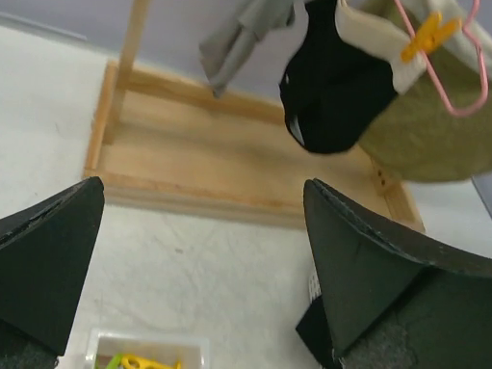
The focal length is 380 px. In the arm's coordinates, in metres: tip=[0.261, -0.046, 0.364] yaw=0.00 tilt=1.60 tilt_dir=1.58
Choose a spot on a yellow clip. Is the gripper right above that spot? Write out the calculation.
Yellow clip: pixel (429, 36)
Going straight down, the gripper lands at: (101, 346)
Offset right in the image ≈ 0.210 m
Offset up in the image ≈ 0.219 m
Image right, in the arm's axes = (cos(yaw), sin(yaw)) = (cos(0.00), sin(0.00)) = (1.000, 0.000)
Image up, in the arm's axes = (-sin(yaw), cos(yaw)) = (0.000, 1.000)
Move = offset right × image right + offset up × image up = 0.210 × (1.000, 0.000) + 0.219 × (0.000, 1.000) = (0.210, 0.219) m
Target = tip + move = (0.261, -0.046) + (0.210, 0.219) = (0.471, 0.173) m
Length of the move = √(0.210² + 0.219²) = 0.303 m
Lined up (within 0.02 m)? 0.303 ≥ 0.02, so no
